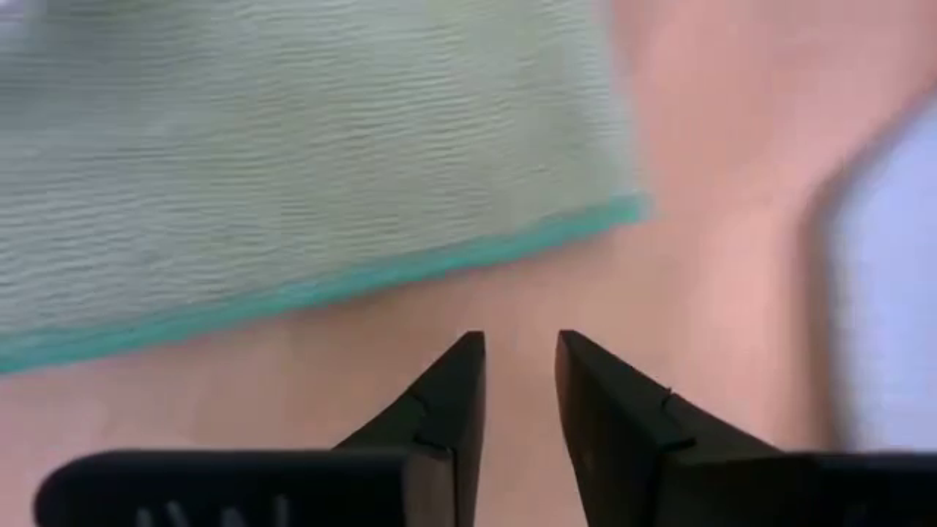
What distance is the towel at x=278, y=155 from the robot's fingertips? around 7.1 centimeters
